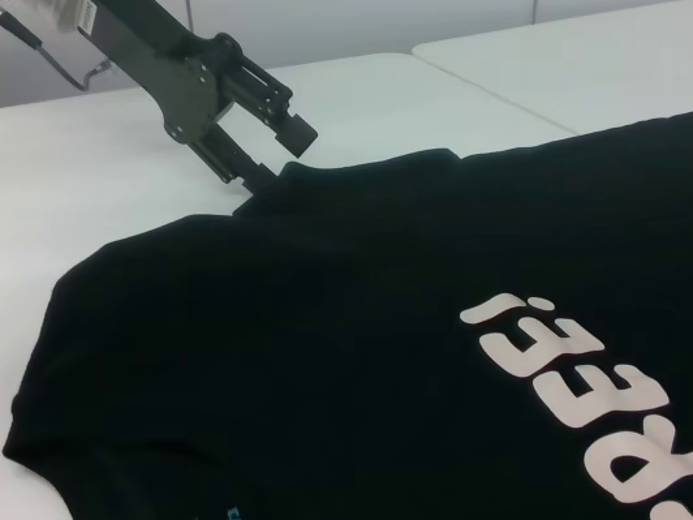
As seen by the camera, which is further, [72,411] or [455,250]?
[455,250]

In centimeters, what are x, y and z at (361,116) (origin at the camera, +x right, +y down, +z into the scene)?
(1.3, -12.2, 66.8)

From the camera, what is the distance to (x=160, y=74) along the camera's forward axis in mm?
487

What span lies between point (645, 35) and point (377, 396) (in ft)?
2.224

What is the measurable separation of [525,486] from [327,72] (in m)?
0.565

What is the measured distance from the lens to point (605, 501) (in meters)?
0.289

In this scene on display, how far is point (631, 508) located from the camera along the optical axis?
28.5cm

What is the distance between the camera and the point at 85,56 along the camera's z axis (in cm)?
78.9

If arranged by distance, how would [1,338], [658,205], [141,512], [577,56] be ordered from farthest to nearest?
[577,56] → [658,205] → [1,338] → [141,512]

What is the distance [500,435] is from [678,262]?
0.181 m

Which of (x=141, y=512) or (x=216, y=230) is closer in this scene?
(x=141, y=512)

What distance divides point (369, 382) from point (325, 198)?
0.186 metres

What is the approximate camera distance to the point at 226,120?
66.9 cm

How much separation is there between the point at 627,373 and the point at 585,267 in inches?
3.70

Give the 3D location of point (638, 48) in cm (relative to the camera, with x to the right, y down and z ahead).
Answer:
(30.3, -21.9, 81.6)

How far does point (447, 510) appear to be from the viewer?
0.287 meters

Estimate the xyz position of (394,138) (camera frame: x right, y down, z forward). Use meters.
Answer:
(0.038, -0.096, 0.623)

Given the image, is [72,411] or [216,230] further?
[216,230]

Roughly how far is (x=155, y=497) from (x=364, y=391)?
9.8 centimetres

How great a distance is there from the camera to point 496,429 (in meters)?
0.324

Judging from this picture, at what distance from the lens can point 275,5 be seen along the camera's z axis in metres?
0.830

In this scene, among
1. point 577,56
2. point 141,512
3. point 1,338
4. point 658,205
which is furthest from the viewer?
point 577,56

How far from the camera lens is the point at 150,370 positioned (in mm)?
364
